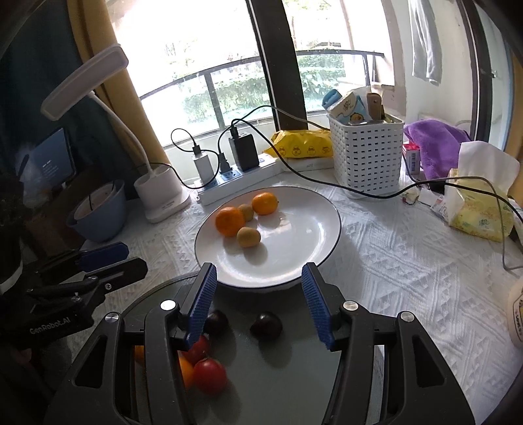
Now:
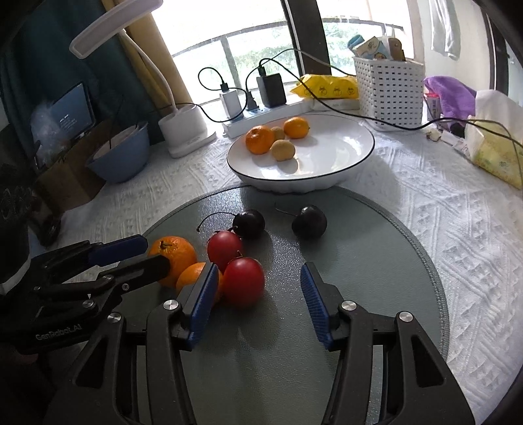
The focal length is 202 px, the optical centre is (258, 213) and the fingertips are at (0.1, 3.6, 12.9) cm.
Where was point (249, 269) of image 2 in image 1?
[212, 369]
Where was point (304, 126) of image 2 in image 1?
[272, 201]
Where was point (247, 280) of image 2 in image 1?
[211, 379]
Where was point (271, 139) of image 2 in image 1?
[239, 220]
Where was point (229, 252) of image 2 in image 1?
[198, 352]
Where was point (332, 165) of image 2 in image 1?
[297, 255]
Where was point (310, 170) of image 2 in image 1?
[274, 260]
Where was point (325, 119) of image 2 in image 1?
[294, 193]
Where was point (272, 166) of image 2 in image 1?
[238, 254]
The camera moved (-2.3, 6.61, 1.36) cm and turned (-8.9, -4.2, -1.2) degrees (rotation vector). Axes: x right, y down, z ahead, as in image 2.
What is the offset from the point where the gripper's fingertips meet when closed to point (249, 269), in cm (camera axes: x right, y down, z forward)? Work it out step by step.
In image 1: (212, 369)
Lens distortion: too large to triangulate
Depth by eye ≈ 12.5 cm
Right of the camera = (x − centre x) × depth / focal length = (249 − 258) × 12.5 / 202 = -0.6 cm
Down from the camera = (y − centre y) × depth / focal length = (269 − 213) × 12.5 / 202 = 3.5 cm
Offset = (right, down, depth) − fingertips = (-0.6, 3.5, 12.5) − (0.1, 3.6, 12.9) = (-0.7, -0.1, -0.4) cm
Would the fingertips close on that exact spot? yes
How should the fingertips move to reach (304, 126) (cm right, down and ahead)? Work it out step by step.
In image 1: (272, 201)
Lens distortion: too large to triangulate
Depth by eye ≈ 26.1 cm
Right of the camera ≈ 6.6 cm
Down from the camera ≈ -12.4 cm
Offset = (right, down, depth) − fingertips = (6.6, -12.4, 26.1) − (0.1, 3.6, 12.9) = (6.5, -16.0, 13.2) cm
Would the fingertips close on that exact spot? no
